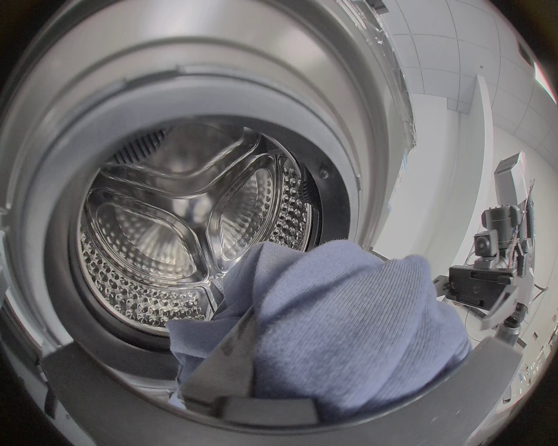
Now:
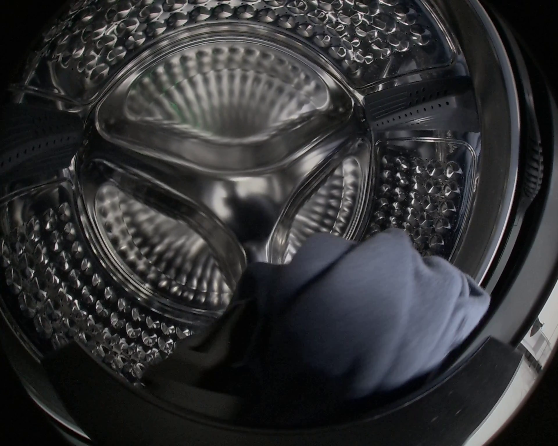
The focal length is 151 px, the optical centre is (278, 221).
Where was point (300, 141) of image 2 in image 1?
[221, 168]
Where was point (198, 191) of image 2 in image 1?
[166, 205]
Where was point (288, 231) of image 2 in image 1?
[220, 219]
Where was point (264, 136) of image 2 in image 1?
[199, 170]
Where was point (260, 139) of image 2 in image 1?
[197, 172]
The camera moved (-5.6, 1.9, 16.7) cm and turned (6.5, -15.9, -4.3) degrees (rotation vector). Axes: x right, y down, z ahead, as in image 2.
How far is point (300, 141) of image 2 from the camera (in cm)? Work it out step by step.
Match in image 1: (221, 168)
Lens distortion: too large to triangulate
Estimated depth ≈ 18.3 cm
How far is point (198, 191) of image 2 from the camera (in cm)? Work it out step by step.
Match in image 1: (166, 205)
Lens distortion: too large to triangulate
Estimated depth ≈ 16.5 cm
